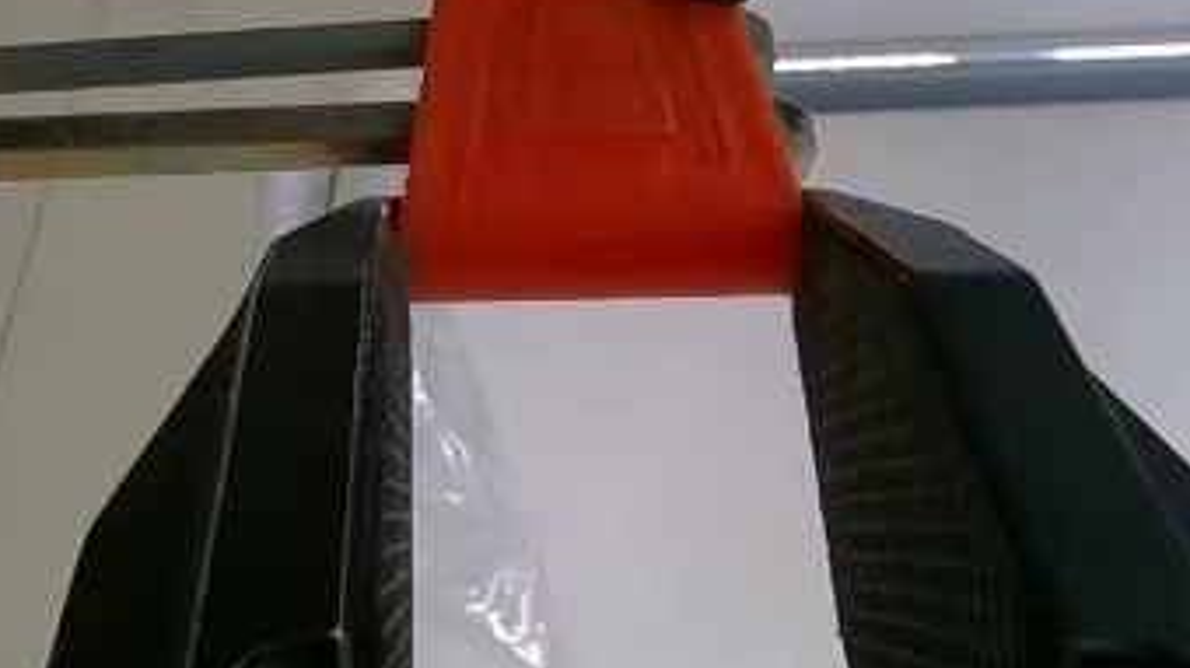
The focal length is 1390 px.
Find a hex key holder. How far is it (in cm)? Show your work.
Location: (593, 75)
Opposite edges: (432, 13), (743, 13)
Apparent size = 743 - 432 = 311 px
Physical size ~ 2.5 cm
Depth = focal length * physical size / apparent size = 1390 * 2.5 / 311 = 11.2 cm
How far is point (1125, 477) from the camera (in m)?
0.064
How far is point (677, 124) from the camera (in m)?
0.102
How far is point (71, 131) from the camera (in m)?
0.116
